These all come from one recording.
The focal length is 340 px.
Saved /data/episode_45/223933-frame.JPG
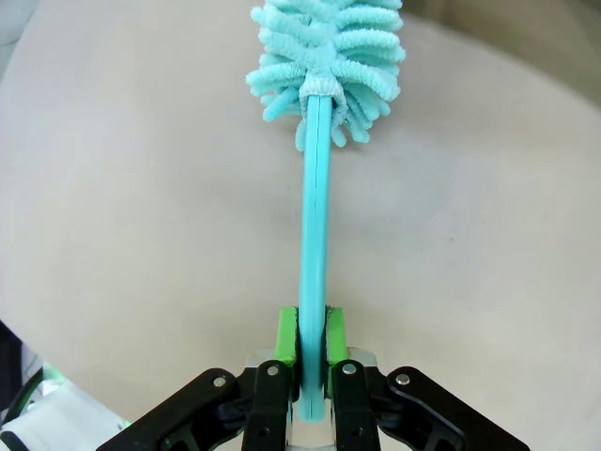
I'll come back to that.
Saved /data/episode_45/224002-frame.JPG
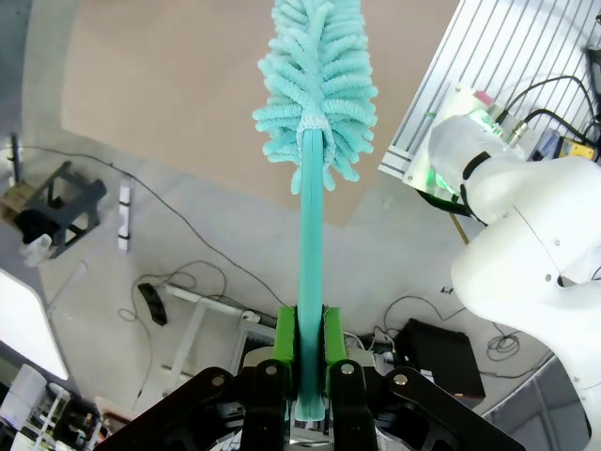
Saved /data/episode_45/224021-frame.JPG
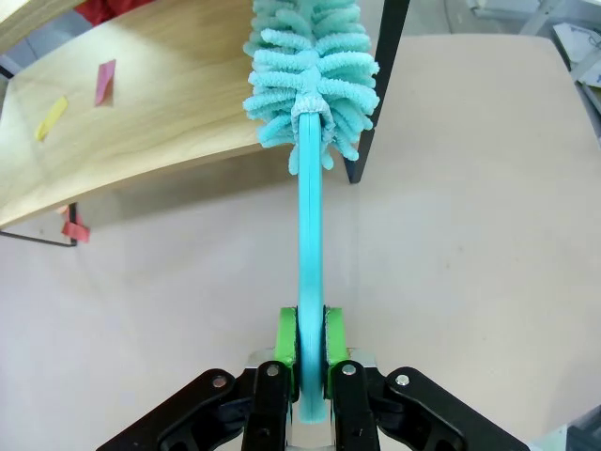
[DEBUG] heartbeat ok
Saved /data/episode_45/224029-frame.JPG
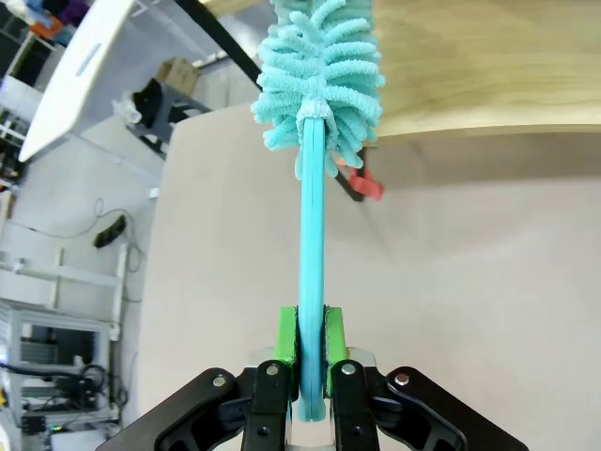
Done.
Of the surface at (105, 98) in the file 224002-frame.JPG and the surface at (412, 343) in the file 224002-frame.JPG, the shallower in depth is the surface at (105, 98) in the file 224002-frame.JPG.
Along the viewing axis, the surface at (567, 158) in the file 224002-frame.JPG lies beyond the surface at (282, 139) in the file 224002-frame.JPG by 14.5 cm.
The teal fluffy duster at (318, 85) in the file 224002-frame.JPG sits 16.2 cm from the camera.
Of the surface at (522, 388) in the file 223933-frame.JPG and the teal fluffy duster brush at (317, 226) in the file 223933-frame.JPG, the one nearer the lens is the teal fluffy duster brush at (317, 226) in the file 223933-frame.JPG.
